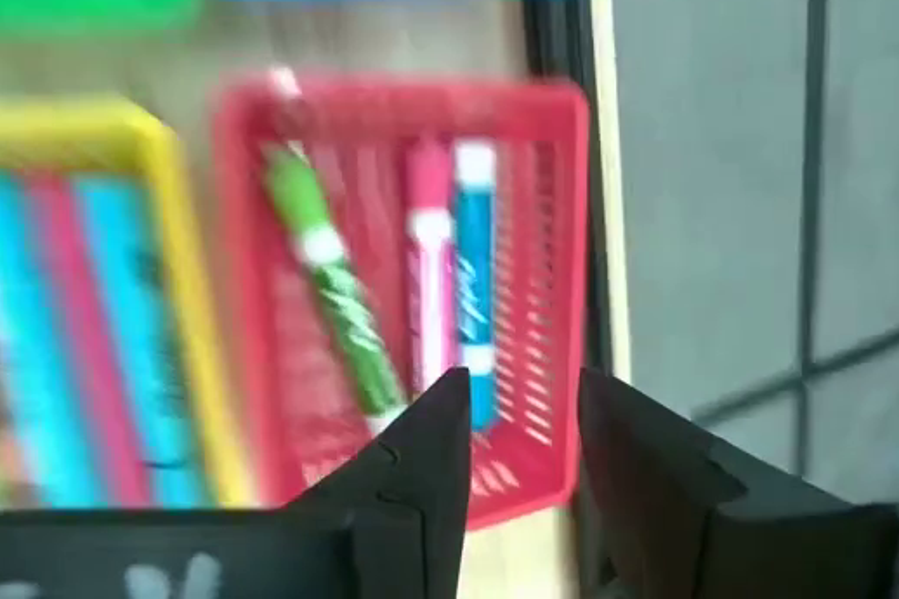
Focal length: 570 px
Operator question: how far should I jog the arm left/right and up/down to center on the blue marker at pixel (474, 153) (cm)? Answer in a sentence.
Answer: The planar move that aligns the end effector with the blue marker at pixel (474, 153) is 0.9cm to the left and 2.9cm up.
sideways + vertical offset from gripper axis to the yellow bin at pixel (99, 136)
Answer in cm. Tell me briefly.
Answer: You'd move 10.0cm to the left and 4.3cm up.
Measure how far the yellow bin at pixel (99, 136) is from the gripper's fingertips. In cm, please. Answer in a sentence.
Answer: The distance separating the yellow bin from the fingertips is 11.8cm.
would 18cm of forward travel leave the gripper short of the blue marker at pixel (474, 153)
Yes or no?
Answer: no
